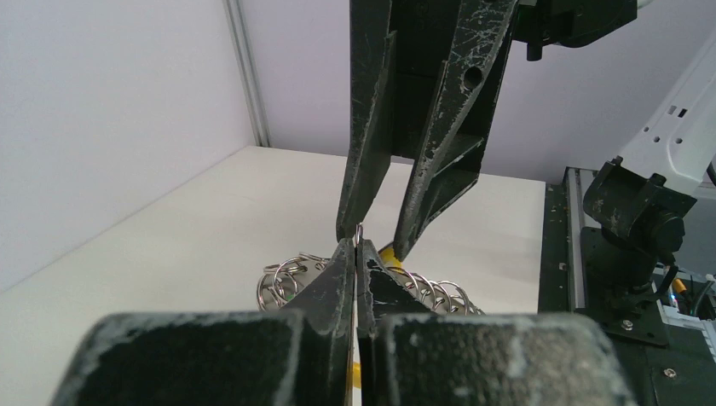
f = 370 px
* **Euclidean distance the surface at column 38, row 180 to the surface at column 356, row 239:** 62.7 cm
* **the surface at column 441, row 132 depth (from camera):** 15.1 cm
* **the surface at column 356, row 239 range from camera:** 15.3 cm
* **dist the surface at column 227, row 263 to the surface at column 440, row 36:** 47.3 cm
